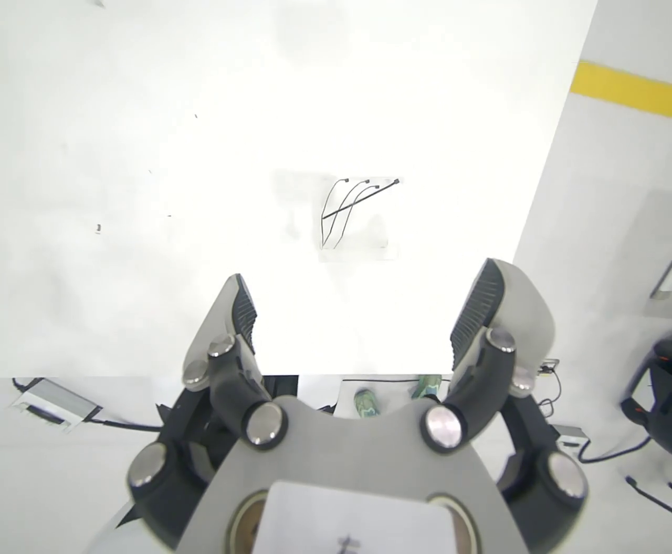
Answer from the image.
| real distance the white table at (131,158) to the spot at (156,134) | 38 millimetres |
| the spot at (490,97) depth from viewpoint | 266 millimetres |
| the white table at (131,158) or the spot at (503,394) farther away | the white table at (131,158) |
